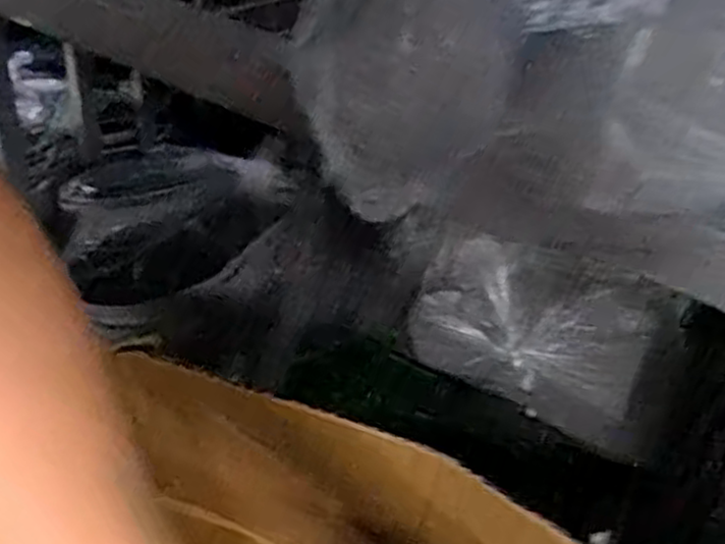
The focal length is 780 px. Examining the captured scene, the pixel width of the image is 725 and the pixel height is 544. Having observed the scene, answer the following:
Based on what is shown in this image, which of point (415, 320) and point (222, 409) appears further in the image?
point (415, 320)

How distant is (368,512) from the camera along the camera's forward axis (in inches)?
15.56

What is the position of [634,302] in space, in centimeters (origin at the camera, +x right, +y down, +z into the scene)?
(21.9, 2.4, 63.9)

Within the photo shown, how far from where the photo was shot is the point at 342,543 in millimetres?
421

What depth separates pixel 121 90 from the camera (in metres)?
0.657

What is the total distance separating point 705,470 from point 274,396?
0.438m

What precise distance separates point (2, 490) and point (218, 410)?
0.687 ft

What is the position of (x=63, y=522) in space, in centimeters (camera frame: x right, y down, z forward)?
(-6.7, 5.6, 17.1)

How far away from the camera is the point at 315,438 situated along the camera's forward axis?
1.201ft

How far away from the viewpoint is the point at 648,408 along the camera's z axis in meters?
0.657

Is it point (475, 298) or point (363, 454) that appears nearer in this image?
point (363, 454)

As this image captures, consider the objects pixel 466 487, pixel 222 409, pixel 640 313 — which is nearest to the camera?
pixel 466 487

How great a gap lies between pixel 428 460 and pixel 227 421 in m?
0.103

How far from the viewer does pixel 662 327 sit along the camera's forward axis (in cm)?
63.9

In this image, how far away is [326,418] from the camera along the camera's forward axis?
35.1 cm

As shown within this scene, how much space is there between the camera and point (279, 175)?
690 mm

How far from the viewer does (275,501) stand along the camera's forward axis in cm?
41.9

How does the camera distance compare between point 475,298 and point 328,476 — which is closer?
point 328,476

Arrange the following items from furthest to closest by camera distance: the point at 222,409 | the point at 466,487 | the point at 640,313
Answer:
the point at 640,313 > the point at 222,409 > the point at 466,487

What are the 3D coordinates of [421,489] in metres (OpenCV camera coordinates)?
(0.027, 0.100, 0.360)

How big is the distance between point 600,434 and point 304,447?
380 mm

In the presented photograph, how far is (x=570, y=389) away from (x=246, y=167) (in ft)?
1.128
